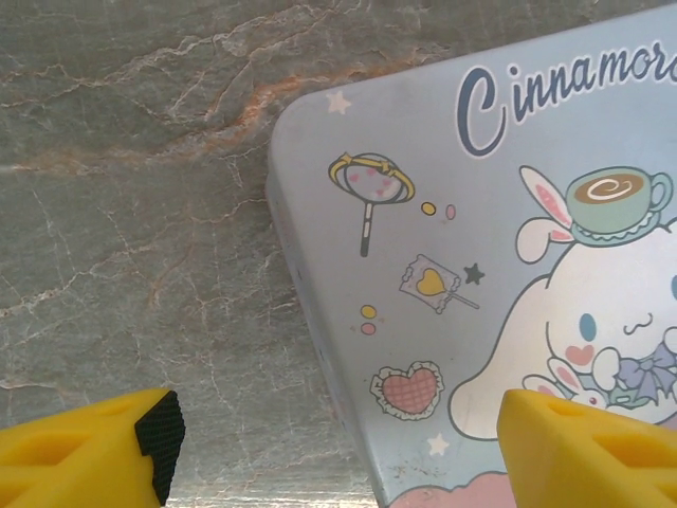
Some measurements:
The additional distance from the camera to the point at (x=164, y=178), beyond the point at (x=608, y=277), is 4.5 cm.
The distance from the camera to the point at (x=206, y=356) is 16.8 cm.
From the viewpoint of this photo, the pale blue tin seen at (x=423, y=212) is 10.7 cm away.
Measured from the camera, the point at (x=586, y=221) sits behind the point at (x=555, y=464) by 4.6 cm.
From the viewpoint of this photo, the point at (x=673, y=197) is 12.4 cm away.
Measured from the camera, the point at (x=394, y=451) is 10.6 cm away.
The Euclidean distance from the pale blue tin seen at (x=423, y=212) to the point at (x=586, y=221) measures 5.0 cm.
Measured point to point, the point at (x=673, y=197) and the point at (x=608, y=277) are 3.3 cm apart.
